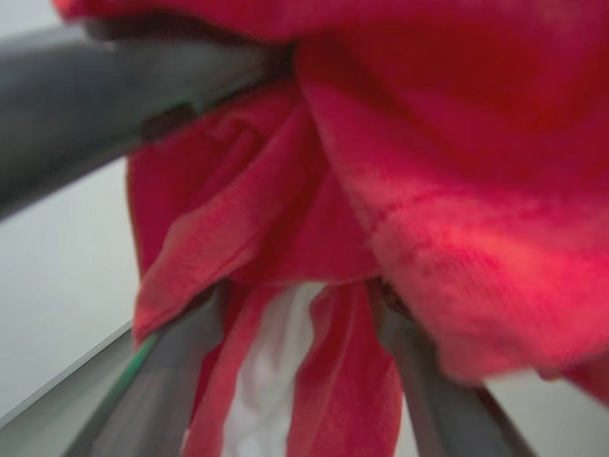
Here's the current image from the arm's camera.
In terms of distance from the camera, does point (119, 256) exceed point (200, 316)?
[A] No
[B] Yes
B
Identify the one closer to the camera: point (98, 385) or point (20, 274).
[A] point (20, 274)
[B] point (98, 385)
A
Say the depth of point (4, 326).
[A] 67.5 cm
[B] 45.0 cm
B
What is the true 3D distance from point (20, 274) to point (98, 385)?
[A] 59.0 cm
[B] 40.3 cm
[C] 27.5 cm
C
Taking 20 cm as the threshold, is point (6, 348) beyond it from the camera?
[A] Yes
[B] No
A
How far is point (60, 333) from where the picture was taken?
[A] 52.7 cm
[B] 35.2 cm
A
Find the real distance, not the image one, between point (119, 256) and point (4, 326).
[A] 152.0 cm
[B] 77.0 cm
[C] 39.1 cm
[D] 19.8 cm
D
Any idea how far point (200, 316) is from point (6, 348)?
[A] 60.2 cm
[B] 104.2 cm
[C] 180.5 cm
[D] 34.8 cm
A
